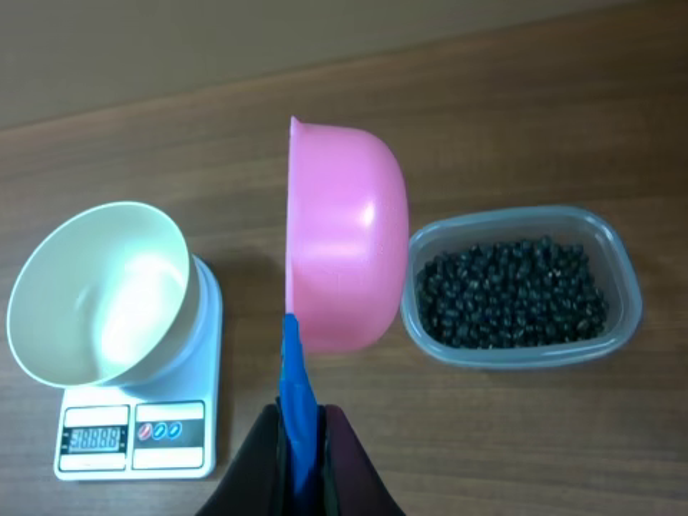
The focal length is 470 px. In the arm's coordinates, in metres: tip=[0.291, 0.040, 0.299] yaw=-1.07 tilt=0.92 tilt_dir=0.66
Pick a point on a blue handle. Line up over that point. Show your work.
Blue handle: at (301, 394)
Going straight down, the gripper lands at: (384, 479)
Error right in the image: about 0.004 m
Error up in the image: about 0.003 m
Image right, in the arm's axes = (cos(yaw), sin(yaw)) = (cos(-1.07), sin(-1.07)) = (0.480, -0.877)
Image up, in the arm's axes = (-sin(yaw), cos(yaw)) = (0.877, 0.480)
Move = error right * image right + error up * image up = 0.004 * (0.480, -0.877) + 0.003 * (0.877, 0.480) = (0.005, -0.002) m
New position = tip + move = (0.291, 0.040) + (0.005, -0.002) = (0.296, 0.038) m
Length of the move = sqrt(0.005^2 + (-0.002)^2) = 0.005 m
Lined up before moving (within 0.02 m)? 0.005 < 0.02, so yes
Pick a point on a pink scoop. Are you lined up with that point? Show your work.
Pink scoop: at (344, 237)
Going straight down, the gripper lands at: (384, 479)
Error right in the image: about 0.011 m (measured in the arm's xy plane; from this camera angle, the point appears left of the landing spot)
Error up in the image: about 0.043 m
Image right, in the arm's axes = (cos(yaw), sin(yaw)) = (cos(-1.07), sin(-1.07)) = (0.480, -0.877)
Image up, in the arm's axes = (-sin(yaw), cos(yaw)) = (0.877, 0.480)
Move = error right * image right + error up * image up = 0.011 * (0.480, -0.877) + 0.043 * (0.877, 0.480) = (0.043, 0.011) m
New position = tip + move = (0.291, 0.040) + (0.043, 0.011) = (0.334, 0.051) m
Length of the move = sqrt(0.043^2 + 0.011^2) = 0.044 m
Lined up (within 0.02 m)? 0.044 >= 0.02, so no
